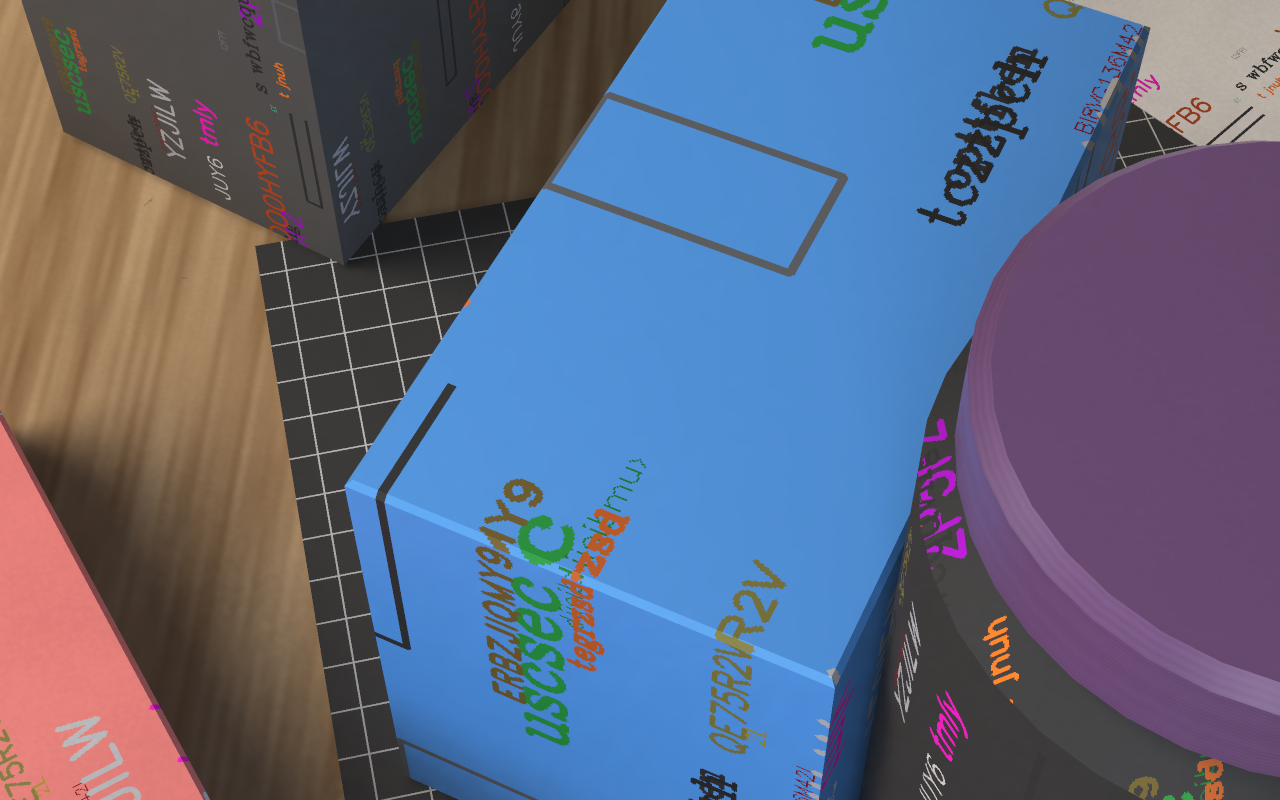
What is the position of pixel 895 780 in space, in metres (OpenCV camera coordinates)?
(0.030, 0.044, 0.254)

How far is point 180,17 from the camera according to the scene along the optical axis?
35.3cm

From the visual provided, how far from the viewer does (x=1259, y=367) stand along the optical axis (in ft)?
0.684

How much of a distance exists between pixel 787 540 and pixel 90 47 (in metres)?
0.180

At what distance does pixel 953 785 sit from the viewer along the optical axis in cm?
23.3

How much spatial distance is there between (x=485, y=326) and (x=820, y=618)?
0.192ft

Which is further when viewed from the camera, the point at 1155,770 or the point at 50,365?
the point at 50,365

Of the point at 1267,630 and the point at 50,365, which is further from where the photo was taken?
the point at 50,365

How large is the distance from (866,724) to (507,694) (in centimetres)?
4.8

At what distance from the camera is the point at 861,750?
0.295 meters

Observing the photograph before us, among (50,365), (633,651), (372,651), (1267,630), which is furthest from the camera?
(50,365)

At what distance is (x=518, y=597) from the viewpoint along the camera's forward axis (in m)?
0.264

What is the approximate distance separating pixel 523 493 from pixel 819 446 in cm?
3.6

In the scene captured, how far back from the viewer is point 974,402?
0.208m

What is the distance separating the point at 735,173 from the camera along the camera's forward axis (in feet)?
0.952

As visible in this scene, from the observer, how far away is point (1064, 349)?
0.210 meters

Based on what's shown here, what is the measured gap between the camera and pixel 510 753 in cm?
30.2

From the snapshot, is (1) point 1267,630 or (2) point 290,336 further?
(2) point 290,336

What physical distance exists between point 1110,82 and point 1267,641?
0.416 ft

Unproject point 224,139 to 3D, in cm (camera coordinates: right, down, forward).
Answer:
(-7.1, -4.5, 37.4)

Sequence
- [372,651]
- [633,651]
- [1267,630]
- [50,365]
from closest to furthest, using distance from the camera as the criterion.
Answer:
[1267,630]
[633,651]
[372,651]
[50,365]

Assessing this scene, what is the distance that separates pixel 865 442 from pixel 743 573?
2.4 centimetres

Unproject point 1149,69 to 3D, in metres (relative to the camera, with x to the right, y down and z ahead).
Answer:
(0.096, -0.062, 0.412)
